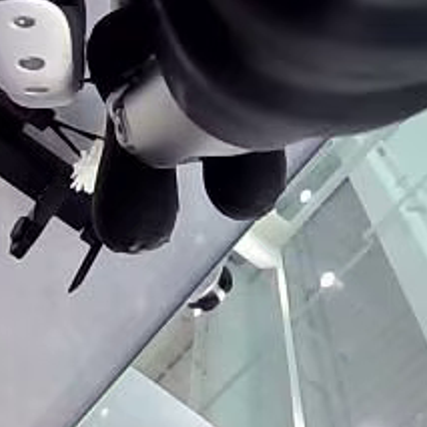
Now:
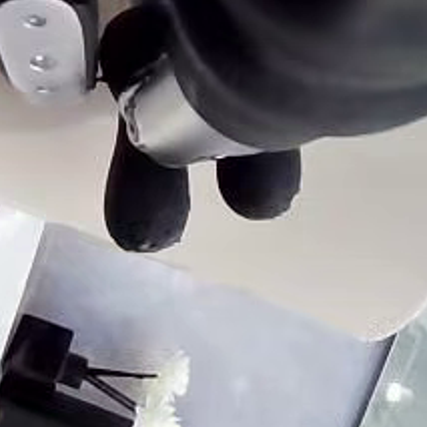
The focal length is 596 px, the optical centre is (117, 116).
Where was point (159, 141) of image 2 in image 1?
on the gripper
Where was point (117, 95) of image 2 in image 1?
on the gripper
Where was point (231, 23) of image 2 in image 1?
on the gripper
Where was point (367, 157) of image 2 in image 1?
out of view
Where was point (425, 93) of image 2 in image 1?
on the gripper
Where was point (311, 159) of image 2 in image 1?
out of view
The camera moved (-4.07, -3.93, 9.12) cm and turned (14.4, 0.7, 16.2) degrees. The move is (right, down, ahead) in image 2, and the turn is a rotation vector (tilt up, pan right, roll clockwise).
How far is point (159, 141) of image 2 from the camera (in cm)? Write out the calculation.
In image 1: it moves with the camera, so can't triangulate
Depth ≈ 10.0 cm
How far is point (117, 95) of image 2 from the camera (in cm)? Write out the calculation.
In image 1: it moves with the camera, so can't triangulate
Depth ≈ 10.4 cm
